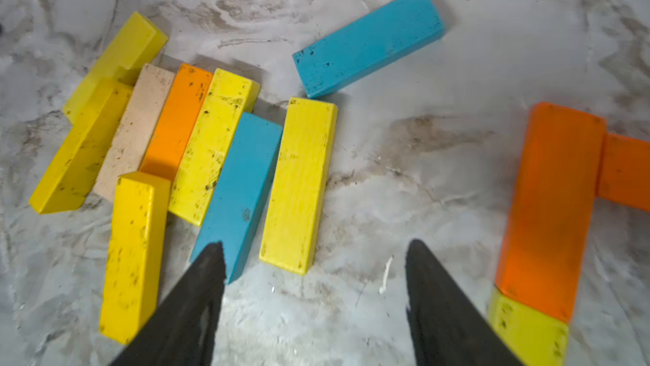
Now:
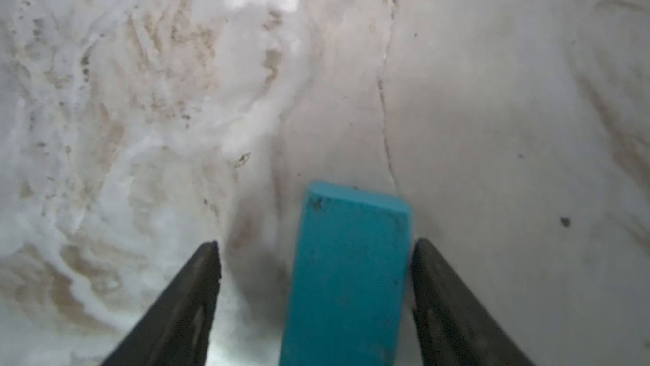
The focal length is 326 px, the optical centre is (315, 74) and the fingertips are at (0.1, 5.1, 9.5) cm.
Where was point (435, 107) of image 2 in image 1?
out of view
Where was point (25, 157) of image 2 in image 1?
out of view
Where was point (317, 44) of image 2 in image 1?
out of view
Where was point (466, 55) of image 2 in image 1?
out of view
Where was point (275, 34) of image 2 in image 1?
out of view
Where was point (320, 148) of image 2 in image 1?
out of view
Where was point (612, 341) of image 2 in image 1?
[452, 0]
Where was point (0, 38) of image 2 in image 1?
out of view
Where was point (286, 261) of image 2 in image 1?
out of view
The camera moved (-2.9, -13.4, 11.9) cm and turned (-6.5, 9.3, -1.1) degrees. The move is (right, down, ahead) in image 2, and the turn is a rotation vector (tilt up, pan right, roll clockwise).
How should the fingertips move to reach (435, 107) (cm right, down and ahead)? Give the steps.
In image 1: out of view, so can't triangulate
Depth: about 10.3 cm
Right of the camera = (x - centre x) * depth / focal length = (435 - 315) * 10.3 / 326 = 3.8 cm
Down from the camera = (y - centre y) * depth / focal length = (107 - 74) * 10.3 / 326 = 1.0 cm
Offset = (right, down, depth) - fingertips = (3.8, 1.0, 10.3) - (0.1, 5.1, 9.5) = (3.7, -4.1, 0.8) cm
Between the fingers? no
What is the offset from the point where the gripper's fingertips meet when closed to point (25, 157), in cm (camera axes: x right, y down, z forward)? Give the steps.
In image 1: out of view, so can't triangulate
Depth: about 11.3 cm
Right of the camera: about -10.1 cm
Down from the camera: about 2.7 cm
Offset = (right, down, depth) - fingertips = (-10.1, 2.7, 11.3) - (0.1, 5.1, 9.5) = (-10.2, -2.4, 1.8) cm
Between the fingers? no
